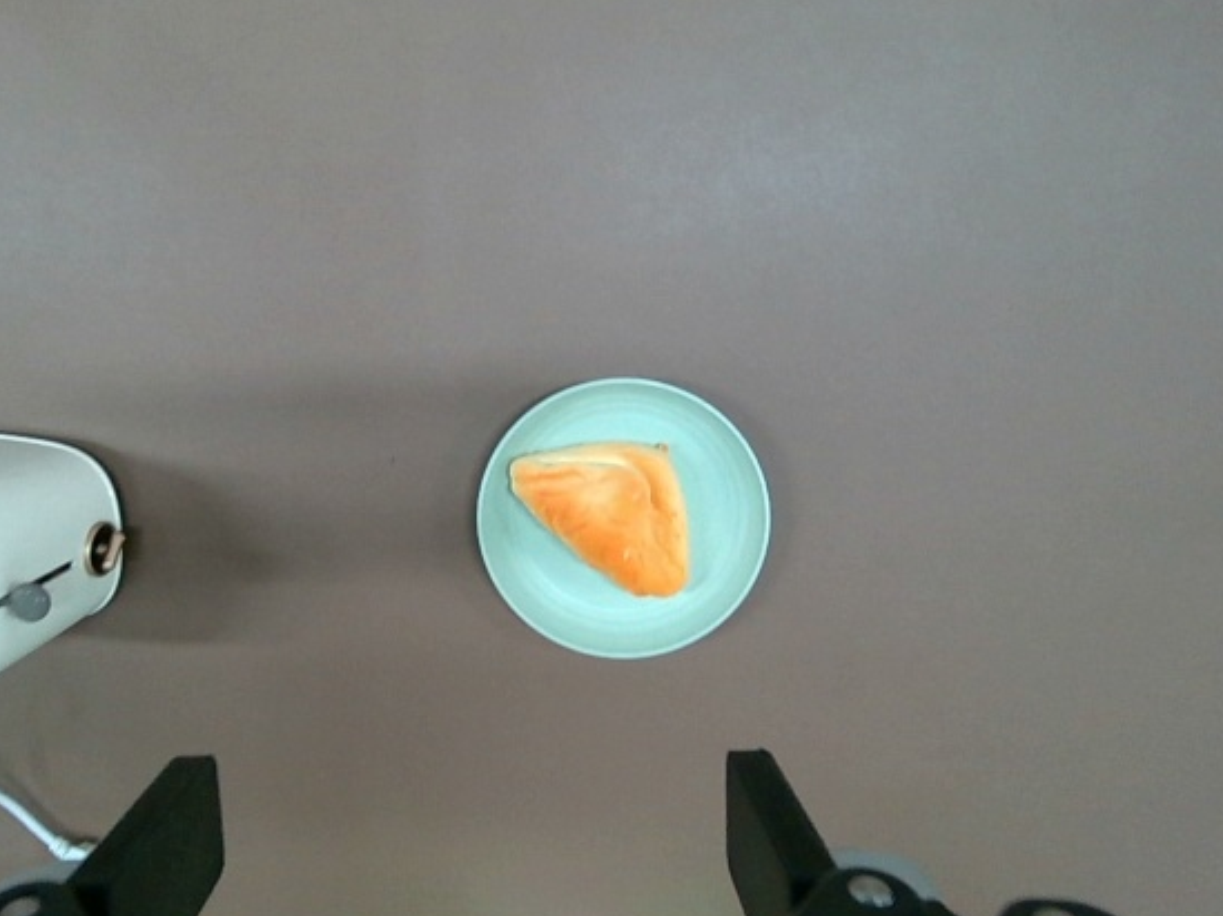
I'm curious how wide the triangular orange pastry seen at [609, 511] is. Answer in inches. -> Approximately 3.9 in.
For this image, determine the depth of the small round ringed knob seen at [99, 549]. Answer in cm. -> The depth is 59.8 cm.
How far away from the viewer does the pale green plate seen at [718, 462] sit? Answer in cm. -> Roughly 58.1 cm.
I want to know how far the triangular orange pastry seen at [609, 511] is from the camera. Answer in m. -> Estimated at 0.562 m.
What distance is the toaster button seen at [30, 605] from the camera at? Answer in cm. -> Around 50.4 cm.
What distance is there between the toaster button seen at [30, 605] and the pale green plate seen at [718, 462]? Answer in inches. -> Around 17.2 in, point to point.
